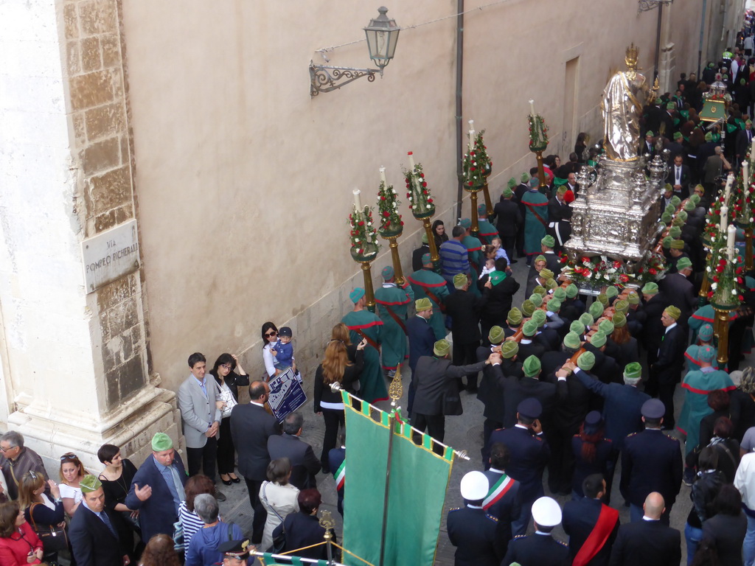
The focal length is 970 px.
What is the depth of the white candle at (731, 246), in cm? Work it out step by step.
Opposite edges: (732, 224), (732, 263)
Real span ≈ 40.4 cm
Span in pixels = 263 - 224 = 39 px
Distance = focal length * real span / span in pixels = 970 * 40.4 / 39 = 1004.8 cm
